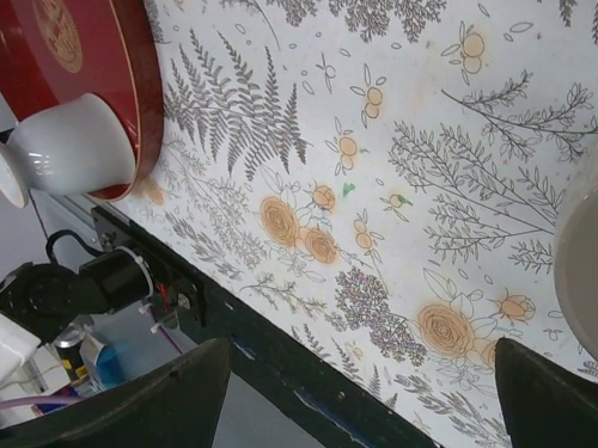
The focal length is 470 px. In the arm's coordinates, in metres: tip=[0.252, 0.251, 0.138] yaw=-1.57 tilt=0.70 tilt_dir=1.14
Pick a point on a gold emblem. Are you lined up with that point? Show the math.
Gold emblem: pixel (52, 14)
Spot straight below the gripper: (518, 212)
Offset right in the image ≈ -0.429 m
Offset up in the image ≈ 0.069 m
Image right, in the arm's axes = (cos(yaw), sin(yaw)) = (cos(-1.57), sin(-1.57)) = (0.001, -1.000)
Image up, in the arm's axes = (-sin(yaw), cos(yaw)) = (1.000, 0.001)
Move = offset right × image right + offset up × image up = -0.429 × (0.001, -1.000) + 0.069 × (1.000, 0.001) = (0.069, 0.429) m
Goal = tip + move = (0.252, 0.251) + (0.069, 0.429) = (0.321, 0.680) m
Distance to move = √(0.069² + 0.429²) = 0.435 m
Lined up (within 0.02 m)? 0.435 ≥ 0.02, so no
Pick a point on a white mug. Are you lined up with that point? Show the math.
White mug: pixel (71, 148)
Spot straight below the gripper: (518, 212)
Offset right in the image ≈ -0.369 m
Offset up in the image ≈ -0.025 m (measured parallel to the ground, though from here the point appears above the landing spot)
Image right, in the arm's axes = (cos(yaw), sin(yaw)) = (cos(-1.57), sin(-1.57)) = (0.001, -1.000)
Image up, in the arm's axes = (-sin(yaw), cos(yaw)) = (1.000, 0.001)
Move = offset right × image right + offset up × image up = -0.369 × (0.001, -1.000) + (-0.025) × (1.000, 0.001) = (-0.025, 0.369) m
Goal = tip + move = (0.252, 0.251) + (-0.025, 0.369) = (0.227, 0.620) m
Distance to move = √((-0.025)² + 0.369²) = 0.370 m
Lined up (within 0.02 m)? 0.370 ≥ 0.02, so no
